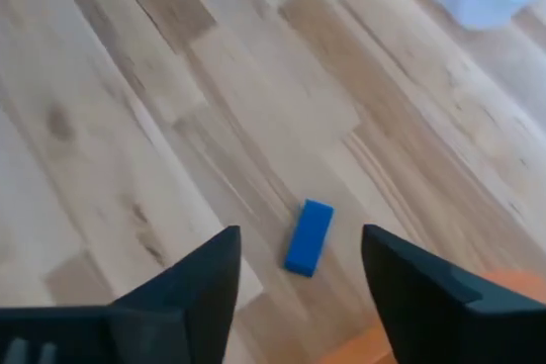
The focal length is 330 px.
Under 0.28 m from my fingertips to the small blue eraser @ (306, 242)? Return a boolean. True
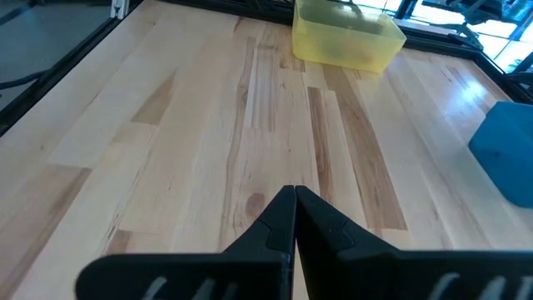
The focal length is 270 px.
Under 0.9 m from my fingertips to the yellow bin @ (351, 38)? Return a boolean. True
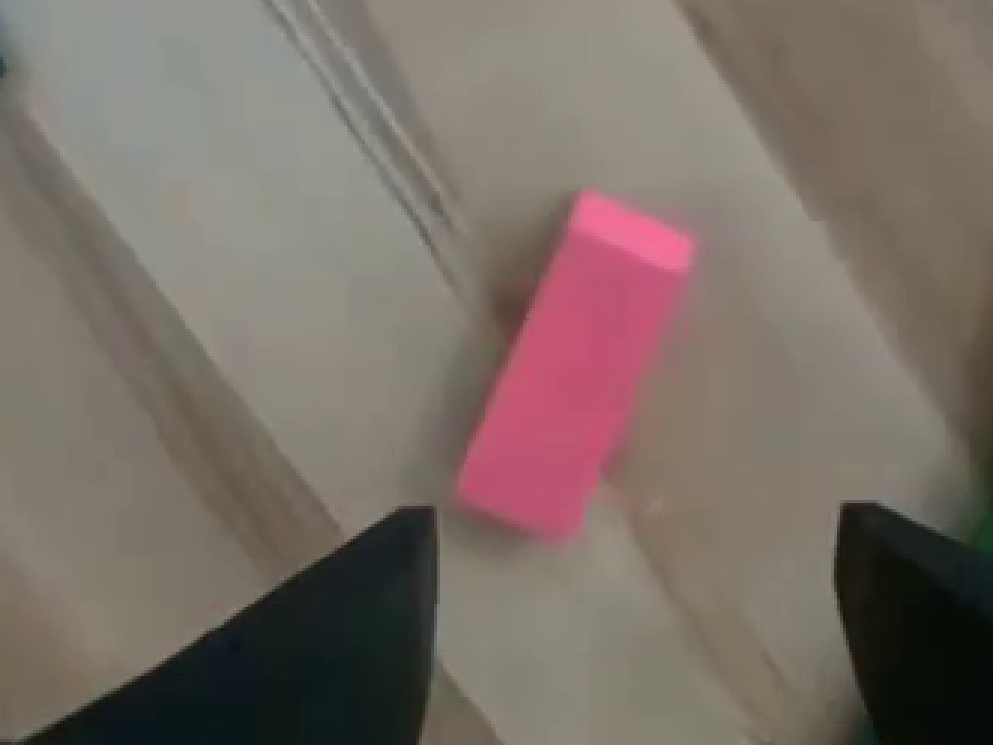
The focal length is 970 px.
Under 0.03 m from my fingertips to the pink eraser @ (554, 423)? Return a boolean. False
